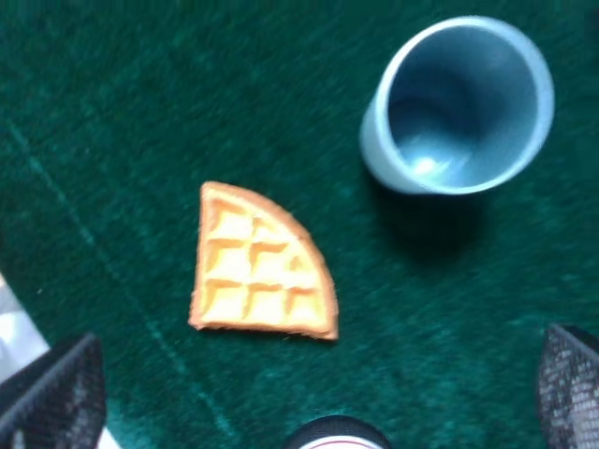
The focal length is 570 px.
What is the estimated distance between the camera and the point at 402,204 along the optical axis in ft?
1.147

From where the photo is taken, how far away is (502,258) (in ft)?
1.155

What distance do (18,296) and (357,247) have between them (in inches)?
8.20

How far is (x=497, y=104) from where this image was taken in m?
0.285

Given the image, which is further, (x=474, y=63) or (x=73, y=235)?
(x=73, y=235)

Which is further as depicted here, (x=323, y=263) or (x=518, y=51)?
(x=323, y=263)

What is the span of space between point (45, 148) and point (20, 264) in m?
0.072

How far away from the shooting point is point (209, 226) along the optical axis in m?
0.316

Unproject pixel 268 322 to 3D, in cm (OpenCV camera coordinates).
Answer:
(-1.9, 5.6, 32.7)

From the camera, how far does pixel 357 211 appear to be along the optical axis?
0.349 metres

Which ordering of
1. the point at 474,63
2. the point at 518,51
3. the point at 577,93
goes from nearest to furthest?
the point at 518,51, the point at 474,63, the point at 577,93

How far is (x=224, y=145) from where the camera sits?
346 mm

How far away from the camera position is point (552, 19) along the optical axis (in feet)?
1.117

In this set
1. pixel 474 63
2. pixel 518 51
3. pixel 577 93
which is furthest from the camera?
pixel 577 93

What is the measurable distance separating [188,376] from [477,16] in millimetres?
279

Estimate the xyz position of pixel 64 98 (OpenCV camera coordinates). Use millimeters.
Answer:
(-142, -75, 344)

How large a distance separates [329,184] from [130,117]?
0.416ft

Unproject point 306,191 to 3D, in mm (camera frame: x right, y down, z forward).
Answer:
(3, -20, 348)

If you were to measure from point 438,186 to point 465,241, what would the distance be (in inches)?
4.39

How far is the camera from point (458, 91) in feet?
1.039

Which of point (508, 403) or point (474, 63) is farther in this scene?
point (508, 403)

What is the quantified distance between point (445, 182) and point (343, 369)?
0.130 m

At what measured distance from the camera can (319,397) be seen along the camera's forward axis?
356 millimetres
